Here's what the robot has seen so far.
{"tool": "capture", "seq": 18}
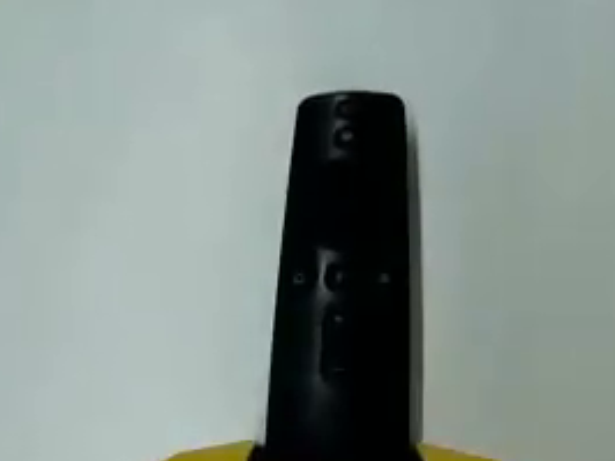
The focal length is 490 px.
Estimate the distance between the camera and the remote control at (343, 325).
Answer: 11.7 cm.
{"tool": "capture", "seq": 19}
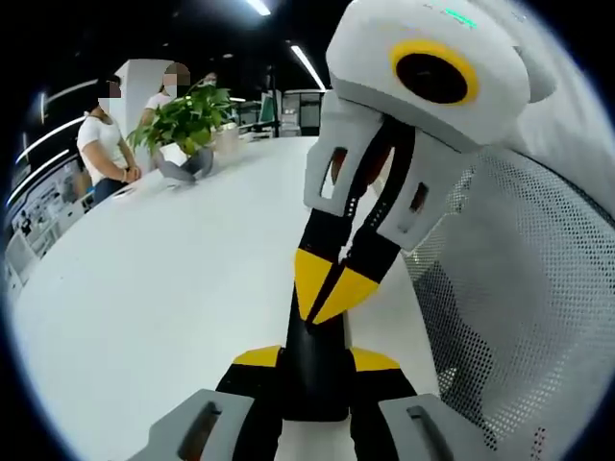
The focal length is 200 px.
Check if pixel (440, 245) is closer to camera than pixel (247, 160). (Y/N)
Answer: Y.
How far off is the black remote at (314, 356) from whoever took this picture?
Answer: 10.3 cm.
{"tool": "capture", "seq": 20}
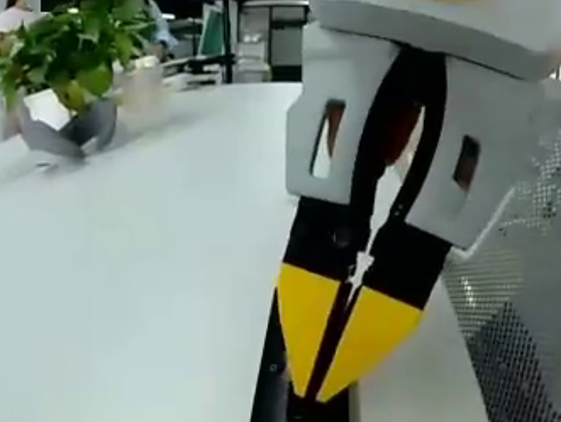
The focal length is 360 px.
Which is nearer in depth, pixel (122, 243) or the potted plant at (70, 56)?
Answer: Pixel (122, 243).
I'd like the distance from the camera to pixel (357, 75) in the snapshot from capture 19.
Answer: 6.1 cm.
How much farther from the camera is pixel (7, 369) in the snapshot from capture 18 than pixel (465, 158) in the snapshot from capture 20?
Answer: 3.9 cm.
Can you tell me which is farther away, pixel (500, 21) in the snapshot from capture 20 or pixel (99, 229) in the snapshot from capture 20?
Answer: Pixel (99, 229) in the snapshot from capture 20.
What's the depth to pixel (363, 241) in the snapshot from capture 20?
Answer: 11.5 cm.
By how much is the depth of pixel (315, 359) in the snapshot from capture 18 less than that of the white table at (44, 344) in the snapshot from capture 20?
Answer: 4.9 cm.
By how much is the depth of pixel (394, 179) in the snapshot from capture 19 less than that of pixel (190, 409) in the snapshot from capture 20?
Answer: 3.3 cm.
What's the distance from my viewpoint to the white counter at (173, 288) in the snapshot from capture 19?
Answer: 16.6 cm.
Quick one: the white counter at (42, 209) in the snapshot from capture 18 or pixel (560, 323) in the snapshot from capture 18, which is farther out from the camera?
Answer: The white counter at (42, 209) in the snapshot from capture 18.
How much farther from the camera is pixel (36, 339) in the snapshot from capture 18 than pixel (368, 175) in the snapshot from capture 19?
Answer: 4.3 cm.
